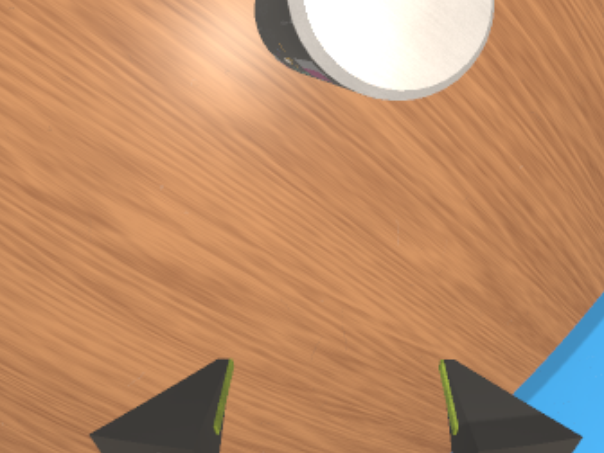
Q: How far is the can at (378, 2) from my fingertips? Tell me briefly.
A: It measures 118 millimeters.
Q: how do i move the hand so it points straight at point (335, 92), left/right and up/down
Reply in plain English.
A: 1 millimeter to the left and 56 millimeters up in the gripper frame.
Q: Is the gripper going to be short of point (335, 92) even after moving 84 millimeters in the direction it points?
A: Yes
